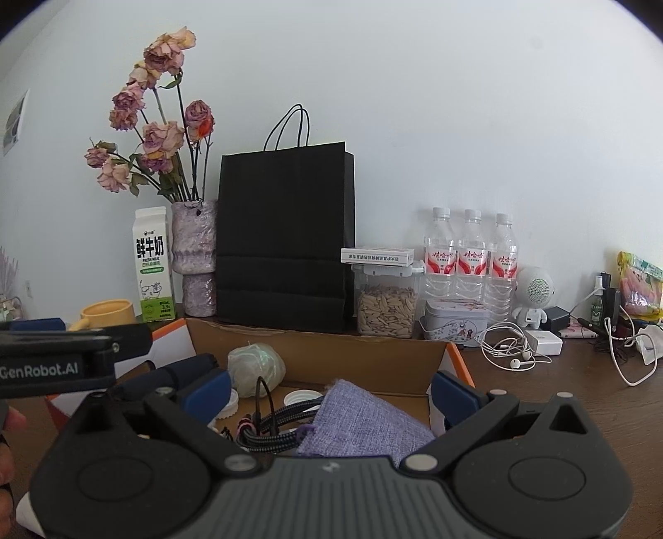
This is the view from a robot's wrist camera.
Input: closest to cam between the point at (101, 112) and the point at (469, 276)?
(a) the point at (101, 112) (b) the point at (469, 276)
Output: b
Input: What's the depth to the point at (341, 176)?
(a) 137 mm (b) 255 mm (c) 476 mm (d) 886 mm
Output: c
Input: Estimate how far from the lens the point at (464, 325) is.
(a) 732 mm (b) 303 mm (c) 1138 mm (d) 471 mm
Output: d
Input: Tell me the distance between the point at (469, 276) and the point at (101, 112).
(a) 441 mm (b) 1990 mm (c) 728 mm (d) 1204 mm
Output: d
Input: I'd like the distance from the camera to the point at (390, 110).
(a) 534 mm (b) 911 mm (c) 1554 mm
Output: a
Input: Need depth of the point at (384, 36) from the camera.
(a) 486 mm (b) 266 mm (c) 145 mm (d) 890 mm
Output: a
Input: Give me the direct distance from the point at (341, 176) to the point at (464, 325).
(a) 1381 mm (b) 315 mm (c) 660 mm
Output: b
